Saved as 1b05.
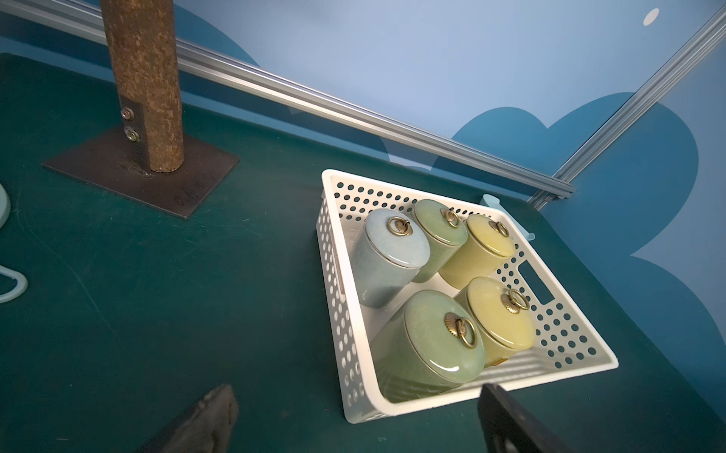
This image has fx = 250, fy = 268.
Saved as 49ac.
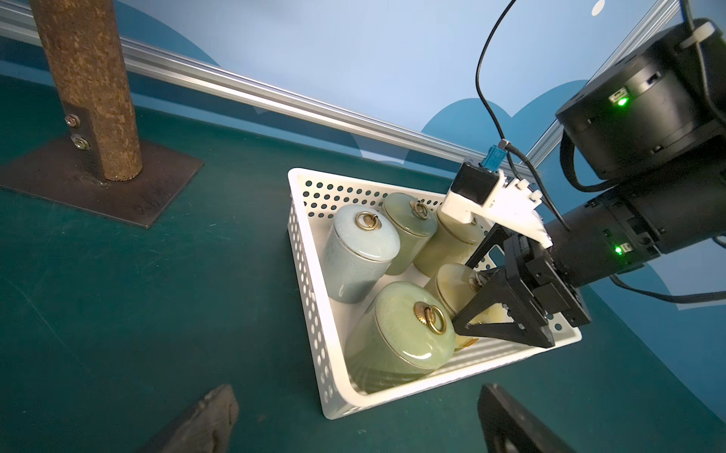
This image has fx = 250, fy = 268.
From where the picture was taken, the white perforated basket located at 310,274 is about 21.1 centimeters away.
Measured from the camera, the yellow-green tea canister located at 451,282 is 25.7 centimeters away.
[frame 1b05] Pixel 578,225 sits 70.6 centimeters from the camera.
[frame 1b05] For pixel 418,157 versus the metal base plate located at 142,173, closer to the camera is the metal base plate located at 142,173.
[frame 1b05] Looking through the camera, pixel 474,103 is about 54.3 centimeters away.
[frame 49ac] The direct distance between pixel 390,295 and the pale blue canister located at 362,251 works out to 5.0 centimeters.
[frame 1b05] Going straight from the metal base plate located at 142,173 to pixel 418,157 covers 50.5 centimeters.
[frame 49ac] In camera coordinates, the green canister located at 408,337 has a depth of 19.8 centimeters.
